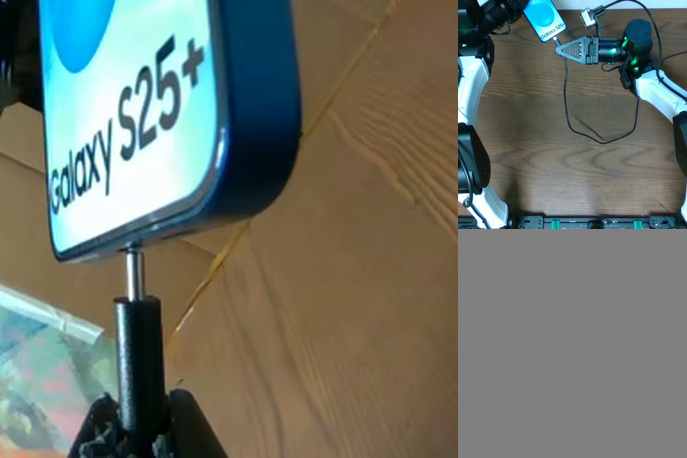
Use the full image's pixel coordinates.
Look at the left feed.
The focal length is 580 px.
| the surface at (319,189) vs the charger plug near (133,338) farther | surface at (319,189) |
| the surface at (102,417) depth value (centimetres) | 8.2 |
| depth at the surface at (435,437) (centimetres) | 41.3 |
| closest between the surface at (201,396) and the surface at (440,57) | surface at (440,57) |
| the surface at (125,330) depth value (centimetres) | 8.7 |
